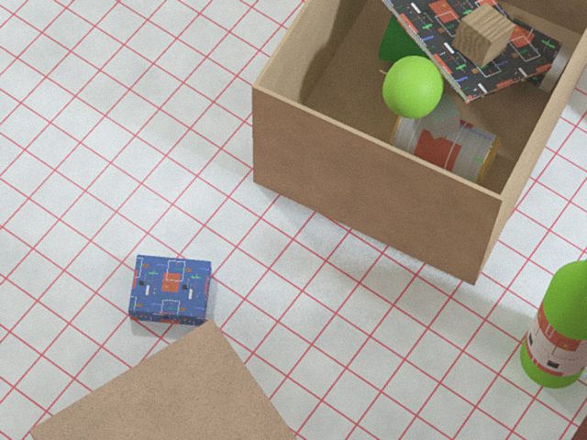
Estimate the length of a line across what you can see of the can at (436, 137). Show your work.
Physical span ≈ 12.5 cm
Opposite edges: (397, 119), (491, 162)
Apparent span = √((491 − 397)² + (162 − 119)²) = 103 px
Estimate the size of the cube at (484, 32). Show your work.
Physical span ≈ 6.3 cm
Opposite edges: (466, 56), (499, 13)
Apparent span = √((499 − 466)² + (56 − 13)²) = 54 px
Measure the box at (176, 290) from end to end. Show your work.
Physical span ≈ 8.9 cm
Opposite edges: (132, 286), (208, 293)
Apparent span = √((208 − 132)² + (293 − 286)²) = 76 px
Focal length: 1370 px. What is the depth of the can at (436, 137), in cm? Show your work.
Distance = focal length × physical span / apparent span = 1370 × 12.5 / 103 = 166.3 cm
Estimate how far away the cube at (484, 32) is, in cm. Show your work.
Distance = focal length × physical span / apparent span = 1370 × 6.3 / 54 = 159.8 cm
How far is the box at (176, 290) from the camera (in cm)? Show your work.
Distance = focal length × physical span / apparent span = 1370 × 8.9 / 76 = 160.4 cm
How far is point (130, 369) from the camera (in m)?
1.516
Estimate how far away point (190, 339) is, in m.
1.534
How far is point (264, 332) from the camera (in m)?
1.601
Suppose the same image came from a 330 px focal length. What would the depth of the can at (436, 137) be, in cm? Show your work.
Distance = focal length × physical span / apparent span = 330 × 12.5 / 103 = 40.0 cm
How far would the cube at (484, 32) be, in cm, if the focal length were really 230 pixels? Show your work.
Distance = focal length × physical span / apparent span = 230 × 6.3 / 54 = 26.8 cm
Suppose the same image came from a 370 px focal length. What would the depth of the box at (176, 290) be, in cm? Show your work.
Distance = focal length × physical span / apparent span = 370 × 8.9 / 76 = 43.3 cm
